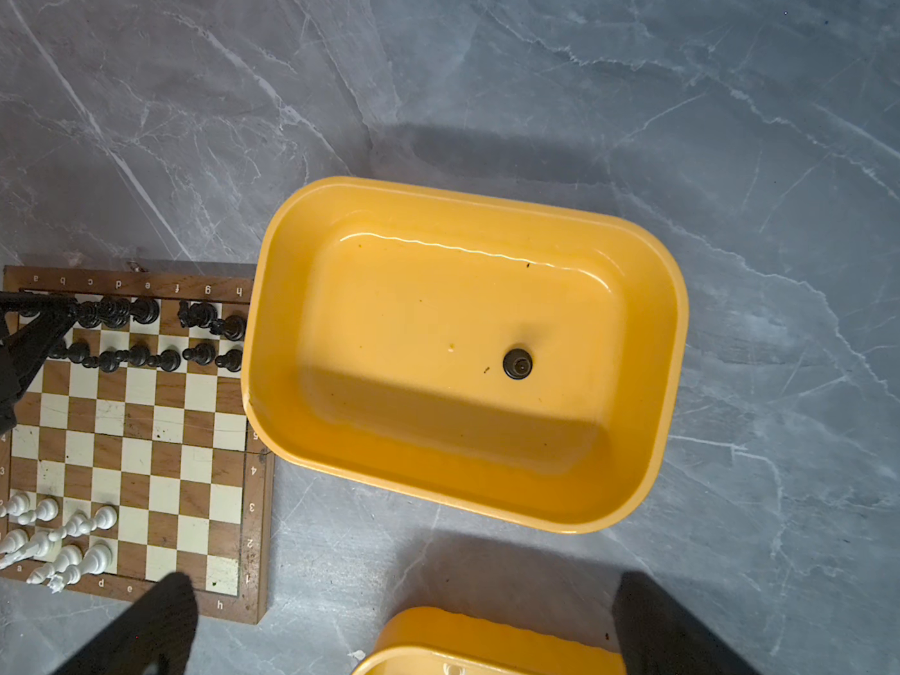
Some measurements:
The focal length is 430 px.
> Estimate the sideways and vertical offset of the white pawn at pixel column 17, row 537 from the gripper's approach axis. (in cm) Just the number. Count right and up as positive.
(-30.5, -19.5)
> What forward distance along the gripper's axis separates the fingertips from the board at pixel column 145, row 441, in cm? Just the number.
20.8
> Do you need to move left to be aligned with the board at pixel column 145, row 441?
yep
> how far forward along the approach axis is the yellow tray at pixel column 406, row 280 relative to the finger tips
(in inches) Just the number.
9.4
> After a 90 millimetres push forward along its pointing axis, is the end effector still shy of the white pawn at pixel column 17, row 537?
yep
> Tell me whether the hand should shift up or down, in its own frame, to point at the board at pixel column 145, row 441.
down
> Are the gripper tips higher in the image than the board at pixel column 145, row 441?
nope
